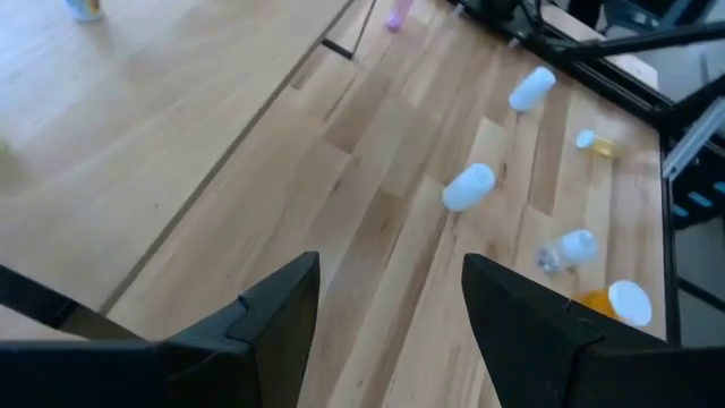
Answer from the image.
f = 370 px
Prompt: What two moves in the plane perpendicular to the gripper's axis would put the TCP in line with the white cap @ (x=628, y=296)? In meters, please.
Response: 0.258 m right / 0.157 m down

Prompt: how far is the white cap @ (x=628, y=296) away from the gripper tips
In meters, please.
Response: 0.375 m

